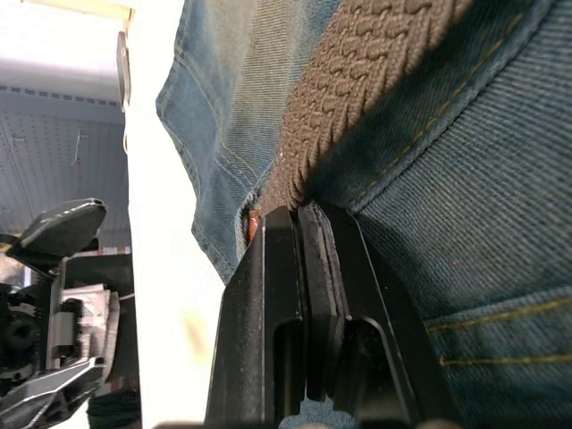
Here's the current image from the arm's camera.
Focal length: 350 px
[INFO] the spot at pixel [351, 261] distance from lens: 6.6 centimeters
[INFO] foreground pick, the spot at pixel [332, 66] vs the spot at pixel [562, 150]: The spot at pixel [562, 150]
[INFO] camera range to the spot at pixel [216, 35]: 19.9 centimeters
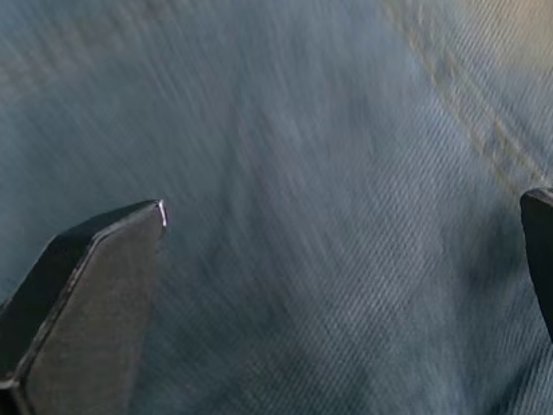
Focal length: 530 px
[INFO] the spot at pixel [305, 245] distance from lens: 10.4 centimeters
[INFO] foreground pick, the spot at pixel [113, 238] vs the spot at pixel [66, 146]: The spot at pixel [113, 238]
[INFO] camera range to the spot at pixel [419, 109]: 11.0 centimeters
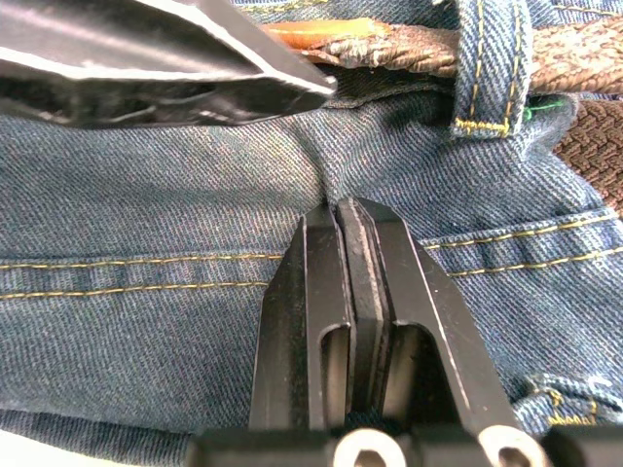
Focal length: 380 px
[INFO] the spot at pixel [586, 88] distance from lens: 8.2 centimeters
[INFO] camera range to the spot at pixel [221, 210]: 9.6 centimeters
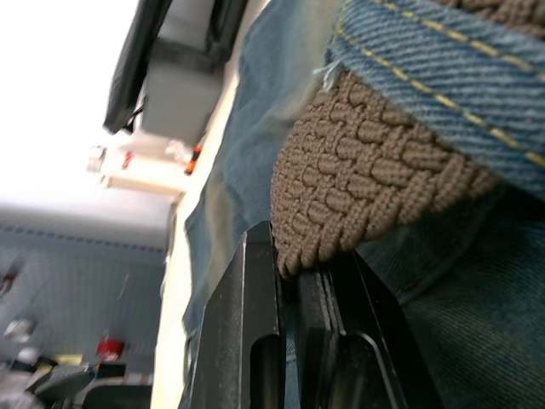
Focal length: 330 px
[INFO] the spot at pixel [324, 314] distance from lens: 5.9 centimeters
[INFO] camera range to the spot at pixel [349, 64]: 6.5 centimeters
